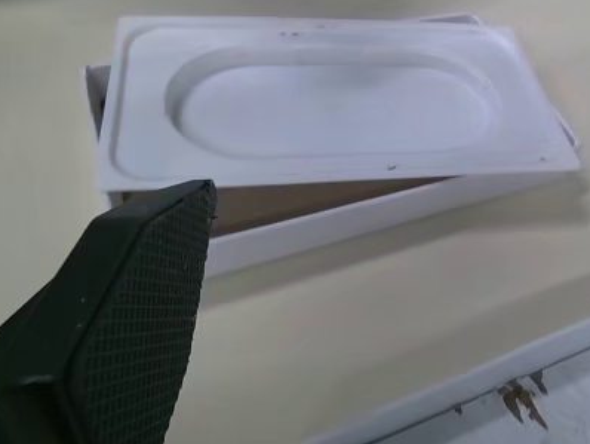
> Could you estimate the x, y, z coordinates of the lid relative to the camera? I'd like them in meters, and the axes are x forward, y right, z down.
(0.235, -0.053, -0.023)
